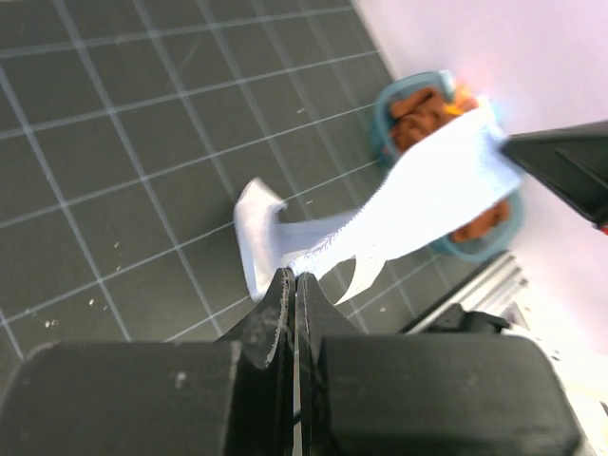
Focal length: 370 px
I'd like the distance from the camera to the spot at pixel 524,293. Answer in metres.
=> 0.809 m
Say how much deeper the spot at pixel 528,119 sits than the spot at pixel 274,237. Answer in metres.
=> 0.116 m
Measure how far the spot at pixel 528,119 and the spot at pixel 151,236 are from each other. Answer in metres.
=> 0.682 m
